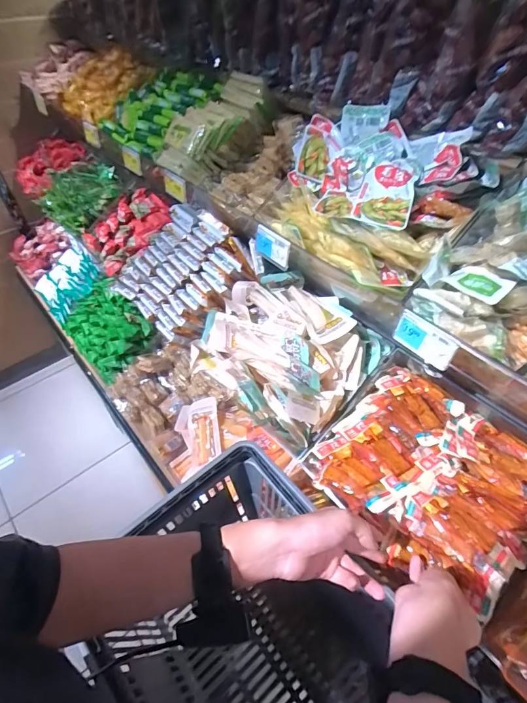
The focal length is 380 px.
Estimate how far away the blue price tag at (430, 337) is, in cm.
46.9
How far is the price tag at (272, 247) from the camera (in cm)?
61.5
